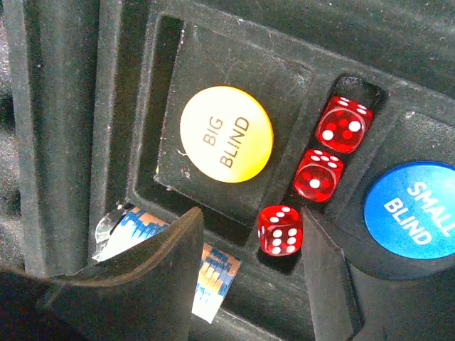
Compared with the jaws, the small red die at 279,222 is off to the right.
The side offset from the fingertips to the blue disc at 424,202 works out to 7.5 centimetres to the right.
